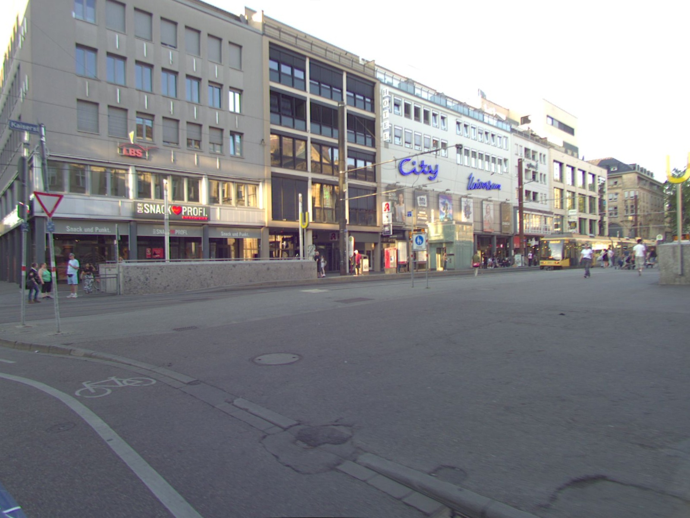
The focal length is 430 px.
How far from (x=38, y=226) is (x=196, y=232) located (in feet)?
30.8

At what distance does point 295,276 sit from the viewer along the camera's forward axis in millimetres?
25966

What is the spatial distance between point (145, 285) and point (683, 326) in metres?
19.3

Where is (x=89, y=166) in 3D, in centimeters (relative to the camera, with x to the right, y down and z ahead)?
(-1521, -535, 2473)

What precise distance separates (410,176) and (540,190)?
33658 mm

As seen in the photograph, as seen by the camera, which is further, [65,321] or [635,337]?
[65,321]

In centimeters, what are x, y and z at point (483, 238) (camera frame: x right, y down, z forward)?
(2011, -287, 6428)

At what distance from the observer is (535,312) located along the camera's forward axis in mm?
9711

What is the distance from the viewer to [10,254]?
32.4 meters

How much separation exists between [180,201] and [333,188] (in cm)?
1320

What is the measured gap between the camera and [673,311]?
9436 millimetres

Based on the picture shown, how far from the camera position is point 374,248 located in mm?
42875

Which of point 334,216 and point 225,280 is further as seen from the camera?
point 334,216

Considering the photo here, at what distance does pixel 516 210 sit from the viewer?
62738 mm

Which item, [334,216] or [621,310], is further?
[334,216]

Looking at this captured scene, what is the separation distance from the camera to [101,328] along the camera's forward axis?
8789mm

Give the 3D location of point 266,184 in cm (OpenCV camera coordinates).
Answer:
(-608, -560, 3304)

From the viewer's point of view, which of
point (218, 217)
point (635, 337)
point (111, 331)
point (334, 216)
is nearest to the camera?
point (635, 337)

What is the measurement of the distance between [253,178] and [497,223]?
38657 millimetres

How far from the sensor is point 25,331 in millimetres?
8276

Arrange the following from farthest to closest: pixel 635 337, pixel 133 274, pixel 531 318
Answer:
pixel 133 274, pixel 531 318, pixel 635 337

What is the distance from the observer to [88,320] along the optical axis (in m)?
10.3

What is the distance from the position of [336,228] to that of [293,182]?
5811 mm
